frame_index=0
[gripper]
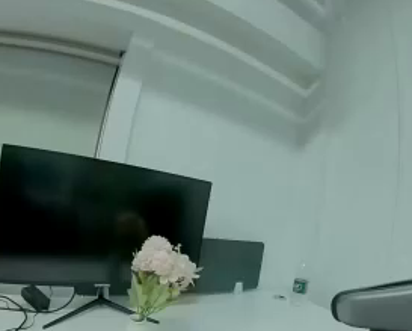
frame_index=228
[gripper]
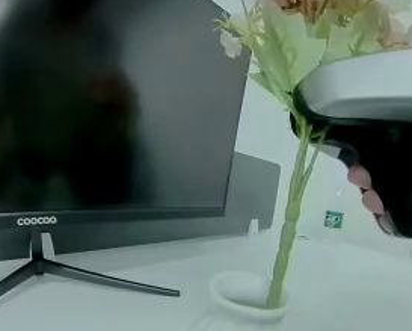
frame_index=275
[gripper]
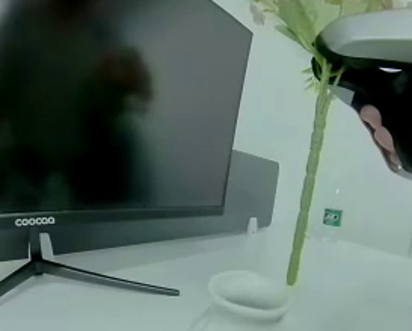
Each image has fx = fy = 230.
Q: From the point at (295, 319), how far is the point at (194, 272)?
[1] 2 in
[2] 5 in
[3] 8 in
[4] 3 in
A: 3
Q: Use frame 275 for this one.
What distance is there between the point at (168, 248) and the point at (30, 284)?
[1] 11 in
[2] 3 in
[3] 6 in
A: 1
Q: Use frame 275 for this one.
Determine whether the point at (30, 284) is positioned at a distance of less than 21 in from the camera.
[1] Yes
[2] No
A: 1
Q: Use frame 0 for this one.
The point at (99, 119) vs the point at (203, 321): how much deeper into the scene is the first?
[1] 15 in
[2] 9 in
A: 1
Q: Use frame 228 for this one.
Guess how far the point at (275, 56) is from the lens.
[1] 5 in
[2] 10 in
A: 1
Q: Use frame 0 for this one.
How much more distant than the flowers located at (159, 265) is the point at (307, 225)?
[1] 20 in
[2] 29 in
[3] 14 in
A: 2
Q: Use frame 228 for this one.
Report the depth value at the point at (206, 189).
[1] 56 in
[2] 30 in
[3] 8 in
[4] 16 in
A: 4
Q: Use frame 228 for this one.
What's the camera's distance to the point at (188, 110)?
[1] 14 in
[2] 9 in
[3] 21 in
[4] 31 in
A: 1
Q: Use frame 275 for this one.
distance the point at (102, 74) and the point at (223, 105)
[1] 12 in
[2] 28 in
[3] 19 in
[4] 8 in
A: 4
